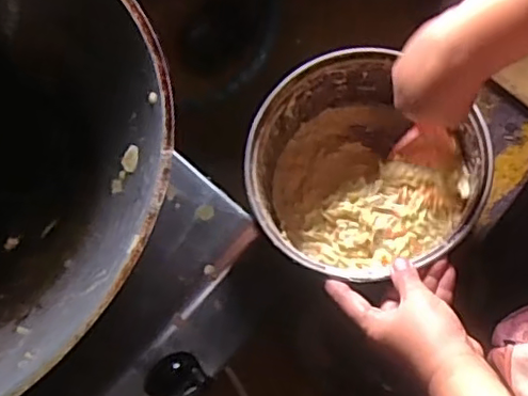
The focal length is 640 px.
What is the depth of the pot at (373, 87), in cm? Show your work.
Edge pixels: (242, 165), (493, 165)
True size ≈ 23.0 cm
Size in the image = 493 - 242 = 251 px
Distance = focal length * true size / size in the image = 640 * 23.0 / 251 = 58.6 cm
